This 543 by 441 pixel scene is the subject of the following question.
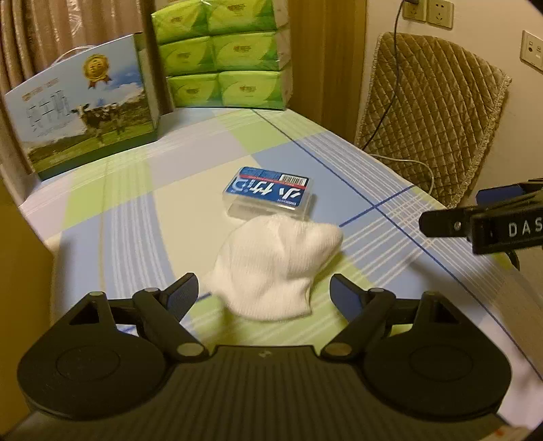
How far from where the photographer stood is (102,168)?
14.30 inches

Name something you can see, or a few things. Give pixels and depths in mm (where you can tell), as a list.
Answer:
- milk carton box (85, 109): 319 mm
- checked tablecloth (129, 217): 275 mm
- cardboard box wall (20, 271)
- white rolled sock (272, 265): 183 mm
- blue label (270, 195): 243 mm

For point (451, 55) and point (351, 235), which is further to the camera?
point (451, 55)

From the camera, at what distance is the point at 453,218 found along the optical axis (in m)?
0.128

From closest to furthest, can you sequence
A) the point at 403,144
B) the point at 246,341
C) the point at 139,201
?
the point at 246,341 < the point at 139,201 < the point at 403,144

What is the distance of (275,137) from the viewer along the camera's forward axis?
15.49 inches

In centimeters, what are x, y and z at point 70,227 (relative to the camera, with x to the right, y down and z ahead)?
(-26.2, 1.5, 26.6)

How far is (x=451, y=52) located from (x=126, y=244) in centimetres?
79.8

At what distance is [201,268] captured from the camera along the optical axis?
22.5 centimetres

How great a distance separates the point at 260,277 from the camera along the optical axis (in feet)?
0.614

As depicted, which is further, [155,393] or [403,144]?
[403,144]

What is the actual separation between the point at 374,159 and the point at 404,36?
525 mm

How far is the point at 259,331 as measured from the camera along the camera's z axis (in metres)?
0.181

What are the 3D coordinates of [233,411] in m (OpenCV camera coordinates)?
(-0.006, 0.040, 0.040)

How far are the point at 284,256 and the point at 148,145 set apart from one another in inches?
13.79

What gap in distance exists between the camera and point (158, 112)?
45.4 cm

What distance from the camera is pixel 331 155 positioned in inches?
13.77

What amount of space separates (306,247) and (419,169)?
652 millimetres
